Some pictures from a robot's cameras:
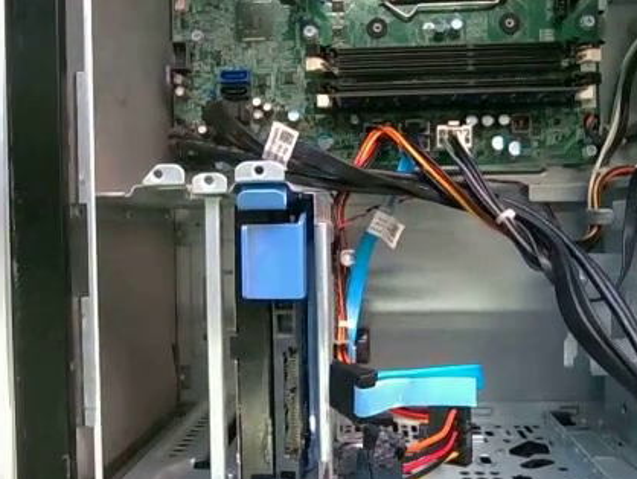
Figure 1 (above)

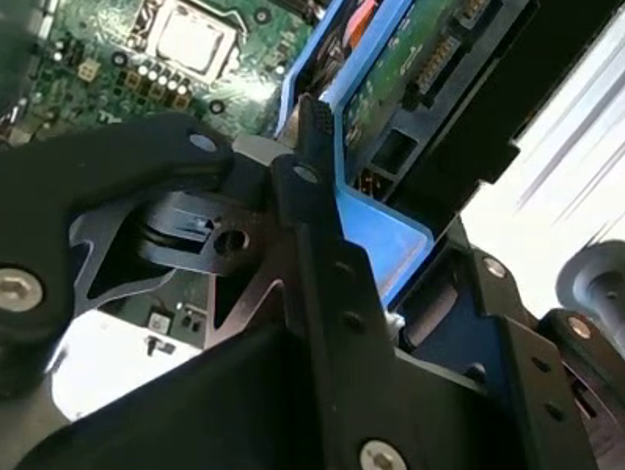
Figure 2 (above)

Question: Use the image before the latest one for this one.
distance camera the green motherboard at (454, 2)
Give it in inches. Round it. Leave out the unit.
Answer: 13

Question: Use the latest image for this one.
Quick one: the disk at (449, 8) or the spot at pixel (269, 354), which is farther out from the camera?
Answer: disk at (449, 8)

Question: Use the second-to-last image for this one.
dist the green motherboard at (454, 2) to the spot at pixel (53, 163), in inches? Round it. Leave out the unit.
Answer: 10

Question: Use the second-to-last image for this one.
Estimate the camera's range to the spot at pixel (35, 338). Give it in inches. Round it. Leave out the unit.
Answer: 8

